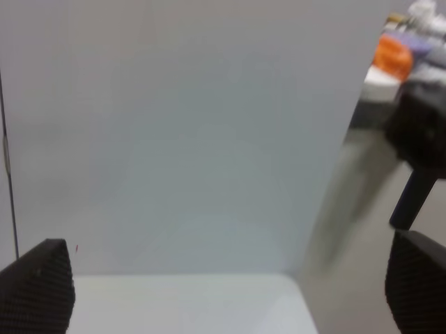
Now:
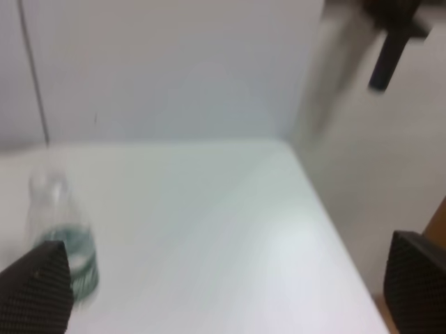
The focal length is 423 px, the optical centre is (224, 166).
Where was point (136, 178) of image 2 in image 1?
out of view
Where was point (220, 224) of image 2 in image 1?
out of view
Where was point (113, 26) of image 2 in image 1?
[96, 166]
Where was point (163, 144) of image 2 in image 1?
[144, 293]
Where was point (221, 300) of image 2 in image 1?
out of view
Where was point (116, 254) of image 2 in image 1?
out of view
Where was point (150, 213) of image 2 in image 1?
out of view
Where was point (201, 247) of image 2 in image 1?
out of view
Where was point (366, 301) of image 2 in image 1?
out of view
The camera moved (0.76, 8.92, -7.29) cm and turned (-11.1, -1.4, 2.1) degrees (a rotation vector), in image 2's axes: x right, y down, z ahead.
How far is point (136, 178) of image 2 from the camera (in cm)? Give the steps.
Match in image 1: out of view, so can't triangulate
Estimated depth ≈ 55.1 cm
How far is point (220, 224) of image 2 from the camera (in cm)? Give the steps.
Match in image 1: out of view, so can't triangulate
Estimated depth ≈ 50.8 cm
